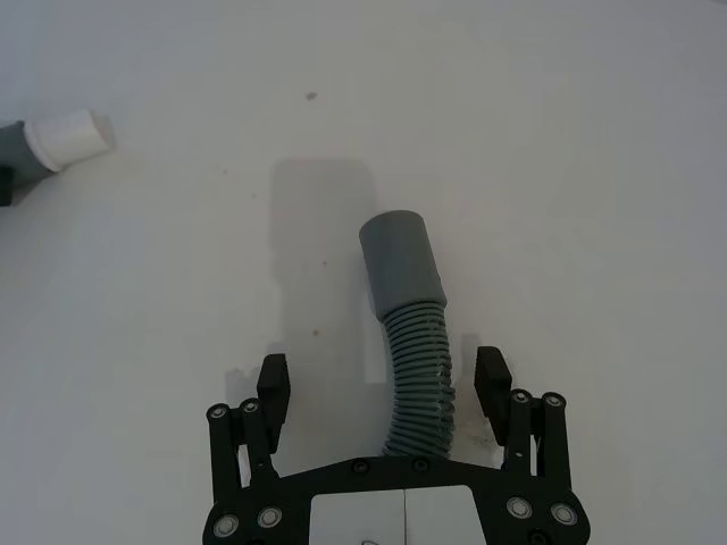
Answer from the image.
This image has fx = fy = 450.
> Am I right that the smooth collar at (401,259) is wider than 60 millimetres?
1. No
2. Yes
1
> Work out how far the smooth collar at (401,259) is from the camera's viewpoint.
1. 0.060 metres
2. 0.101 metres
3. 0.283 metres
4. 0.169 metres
4
